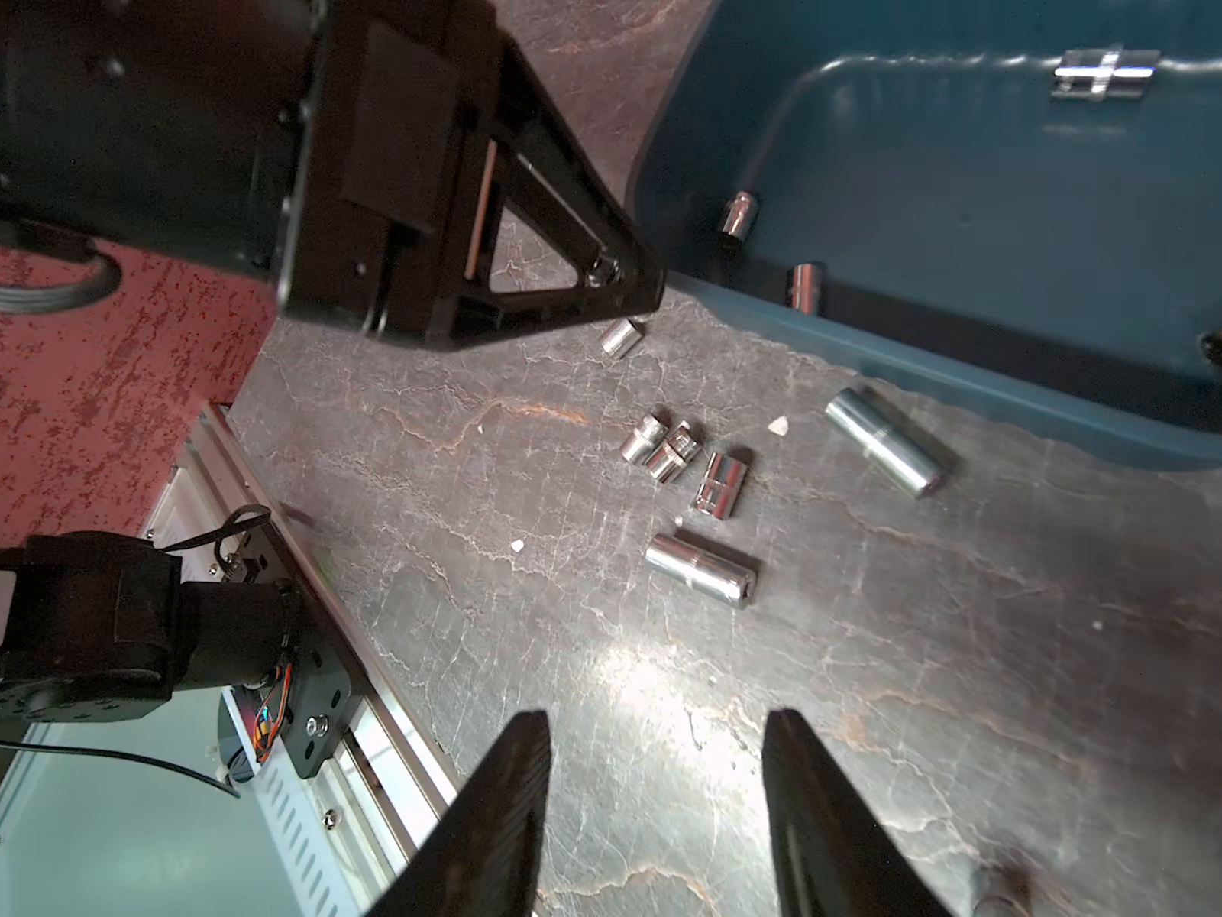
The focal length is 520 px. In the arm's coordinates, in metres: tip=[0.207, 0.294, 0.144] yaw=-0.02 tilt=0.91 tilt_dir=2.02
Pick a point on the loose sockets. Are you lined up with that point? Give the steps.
Loose sockets: pixel (702, 570)
Spot straight below the gripper: (816, 684)
Gap right in the picture ~ -0.040 m
Gap up in the picture ~ 0.041 m
Picture right, in the arm's axes = (cos(yaw), sin(yaw)) = (cos(-0.02), sin(-0.02)) = (1.000, -0.020)
Picture up, in the arm's axes = (-sin(yaw), cos(yaw)) = (0.020, 1.000)
Move = gap right * picture right + gap up * picture up = -0.040 * (1.000, -0.020) + 0.041 * (0.020, 1.000) = (-0.039, 0.042) m
Goal = tip + move = (0.207, 0.294) + (-0.039, 0.042) = (0.168, 0.336) m
Length of the move = sqrt((-0.039)**2 + 0.042**2) = 0.057 m
Lined up (within 0.02 m)? 0.057 >= 0.02, so no
